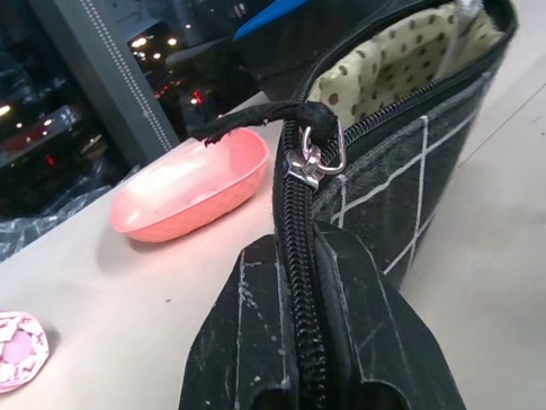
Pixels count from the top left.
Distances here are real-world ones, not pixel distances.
For the log: distance between the point at x=64, y=12 and the point at x=524, y=282? Answer in a sentence.
The distance from the point at x=64, y=12 to the point at x=524, y=282 is 63.5 cm.
If I'm looking through this camera, how far away is the point at x=96, y=11? Answer in a sentence.
The distance between the lens and the point at x=96, y=11 is 60.5 cm.
Which one is closer up, the point at x=45, y=330 or the point at x=438, y=181? Answer in a sentence.
Of the point at x=45, y=330 and the point at x=438, y=181, the one in front from the camera's view is the point at x=438, y=181.
How far off is the point at x=524, y=282 from whoever took this picture? Answer in a sentence.
The z-distance from the camera to the point at x=524, y=282 is 18.9 cm.
How far off is the point at x=196, y=383 from whoever took this picture? Answer in a sentence.
The distance from the camera to the point at x=196, y=383 is 5.9 cm.
Who is nearer to the camera, the point at x=64, y=12 or the point at x=367, y=201? Answer in a sentence.
Measured from the camera, the closer of the point at x=64, y=12 and the point at x=367, y=201 is the point at x=367, y=201.
